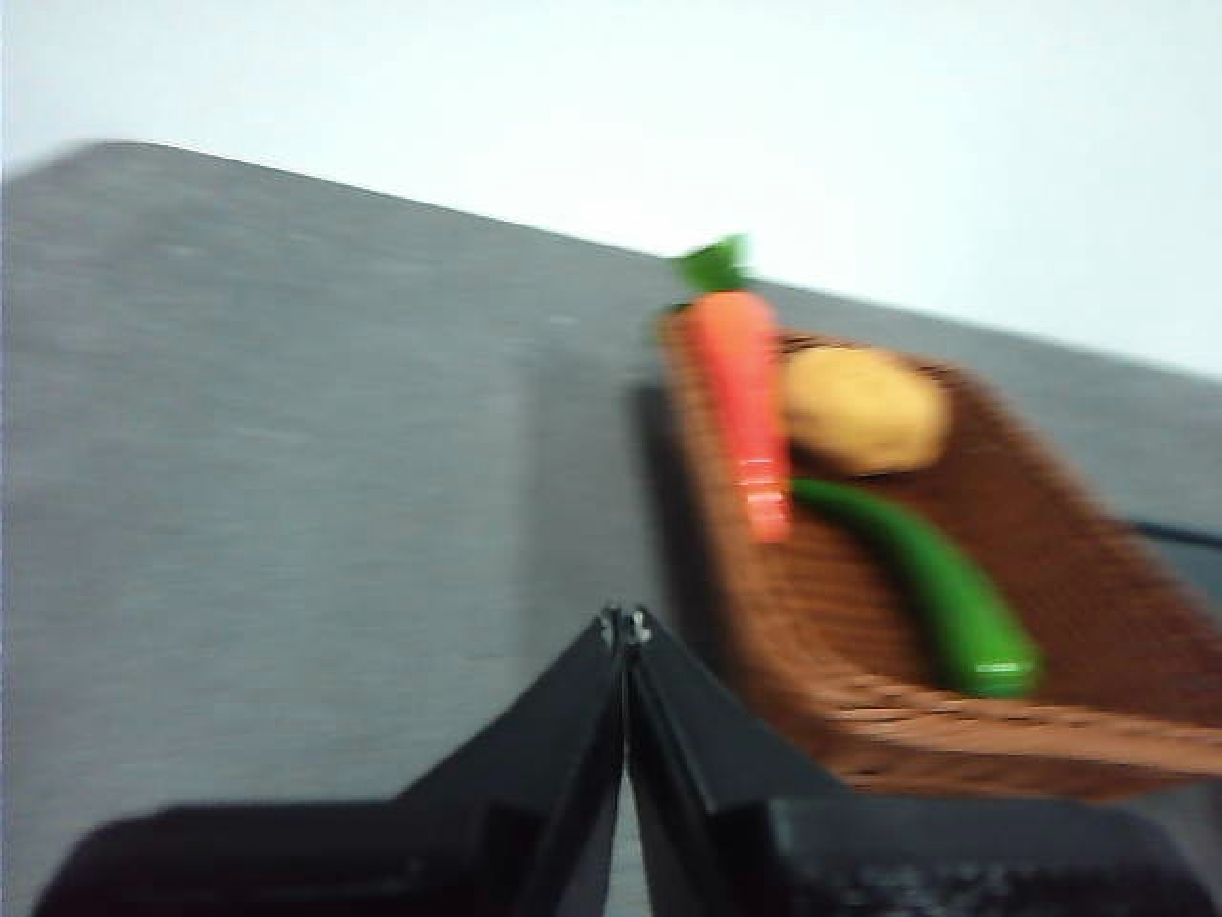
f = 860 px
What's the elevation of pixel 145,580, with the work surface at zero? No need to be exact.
It's 0 cm up.

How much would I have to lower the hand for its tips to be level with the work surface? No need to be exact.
I'd estimate 13 cm.

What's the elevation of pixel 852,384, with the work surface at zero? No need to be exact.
Its height is 6 cm.

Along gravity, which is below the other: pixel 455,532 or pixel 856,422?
It's pixel 455,532.

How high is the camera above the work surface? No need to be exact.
It's 21 cm up.

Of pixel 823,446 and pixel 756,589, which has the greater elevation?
It's pixel 756,589.

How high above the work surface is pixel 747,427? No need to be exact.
Its height is 5 cm.

